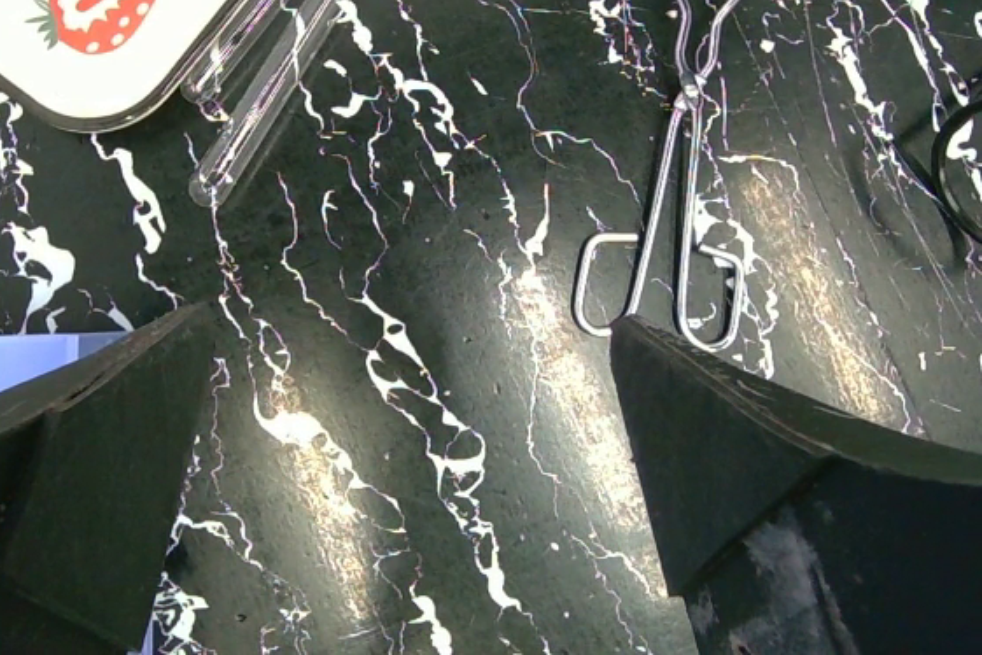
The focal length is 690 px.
Please report the left/right offset of the white strawberry-patterned tray @ (81, 23) from the gripper. Tell me briefly.

16.3 centimetres left, approximately.

Along the gripper's axis, how far is the white strawberry-patterned tray @ (81, 23) ahead of the jaws? Tell me briefly.

It's 20.4 centimetres.

